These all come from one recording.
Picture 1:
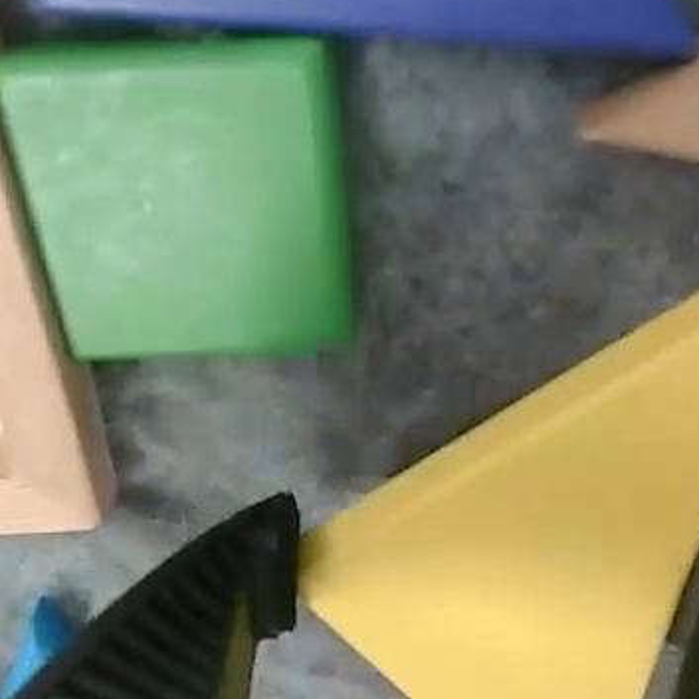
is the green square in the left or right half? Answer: left
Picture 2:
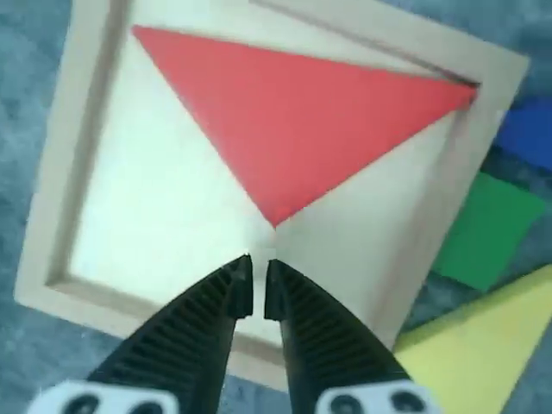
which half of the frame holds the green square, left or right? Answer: right
